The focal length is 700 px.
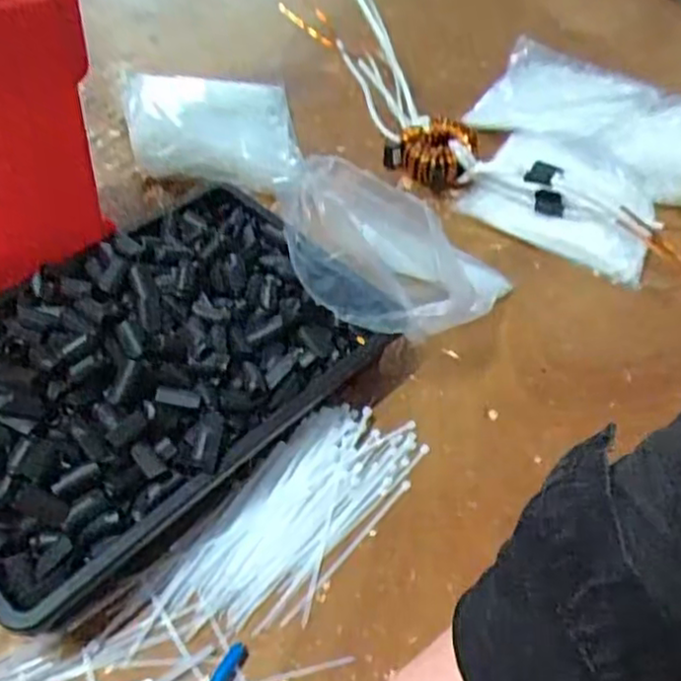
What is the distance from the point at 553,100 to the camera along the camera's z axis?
33.67 inches

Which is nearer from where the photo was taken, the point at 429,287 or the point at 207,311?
the point at 207,311

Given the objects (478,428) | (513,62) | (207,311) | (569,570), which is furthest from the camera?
(513,62)

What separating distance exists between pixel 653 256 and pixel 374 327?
0.356 meters

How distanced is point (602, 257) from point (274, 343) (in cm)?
38.4

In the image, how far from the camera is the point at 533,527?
12.57 inches

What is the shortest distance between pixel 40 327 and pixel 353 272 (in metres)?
0.254

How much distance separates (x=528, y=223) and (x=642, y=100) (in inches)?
10.79

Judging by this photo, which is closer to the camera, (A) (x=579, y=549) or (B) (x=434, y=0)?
(A) (x=579, y=549)

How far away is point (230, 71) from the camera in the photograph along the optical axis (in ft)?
3.120

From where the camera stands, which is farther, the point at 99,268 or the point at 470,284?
the point at 470,284

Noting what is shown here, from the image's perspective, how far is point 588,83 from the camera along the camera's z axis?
888 millimetres

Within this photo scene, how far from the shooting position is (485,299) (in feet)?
2.289

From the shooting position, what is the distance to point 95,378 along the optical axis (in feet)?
1.578

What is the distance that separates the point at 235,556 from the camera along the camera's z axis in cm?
49.9

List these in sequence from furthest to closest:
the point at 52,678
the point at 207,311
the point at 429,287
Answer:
the point at 429,287 → the point at 207,311 → the point at 52,678

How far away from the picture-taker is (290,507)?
52.4 cm

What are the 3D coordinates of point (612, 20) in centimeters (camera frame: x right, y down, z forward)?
(43.7, -51.4, 113.0)

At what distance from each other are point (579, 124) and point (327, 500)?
1.785 ft

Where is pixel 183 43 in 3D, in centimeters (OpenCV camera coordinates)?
(-20.5, -38.6, 91.6)

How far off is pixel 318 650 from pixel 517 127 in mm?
636

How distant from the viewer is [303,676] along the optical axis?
46.3 centimetres

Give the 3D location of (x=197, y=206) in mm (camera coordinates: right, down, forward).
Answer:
(-127, -119, 624)
